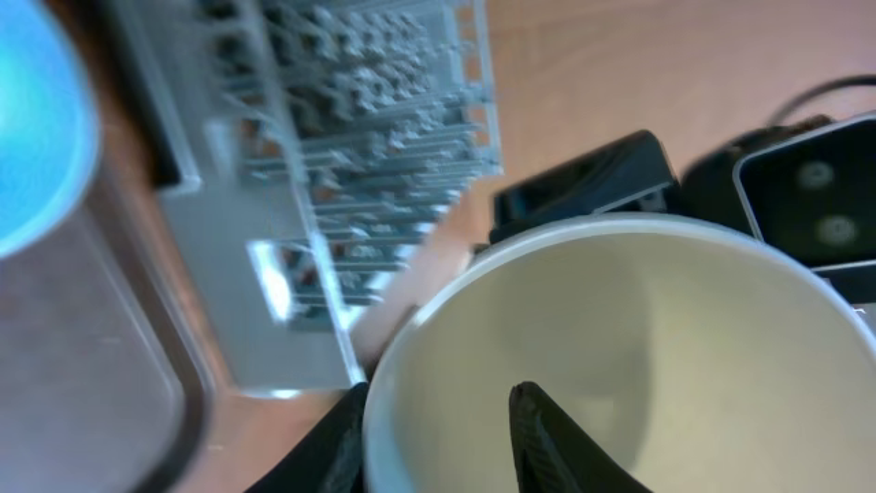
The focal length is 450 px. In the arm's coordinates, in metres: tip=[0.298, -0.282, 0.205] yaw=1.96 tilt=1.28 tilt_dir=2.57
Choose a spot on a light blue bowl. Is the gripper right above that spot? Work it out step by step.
Light blue bowl: at (47, 103)
Going straight down, the gripper lands: left of the image
Error right in the image ≈ 0.014 m
Error up in the image ≈ 0.099 m
Image right, in the arm's axes = (cos(yaw), sin(yaw)) = (cos(1.96), sin(1.96)) = (-0.379, 0.925)
Image up, in the arm's axes = (-sin(yaw), cos(yaw)) = (-0.925, -0.379)
Move = error right · image right + error up · image up = 0.014 · (-0.379, 0.925) + 0.099 · (-0.925, -0.379) = (-0.097, -0.025) m
Target = tip + move = (0.298, -0.282) + (-0.097, -0.025) = (0.201, -0.307) m
Length of the move = √((-0.097)² + (-0.025)²) = 0.100 m
Lined up (within 0.02 m)? 0.100 ≥ 0.02, so no
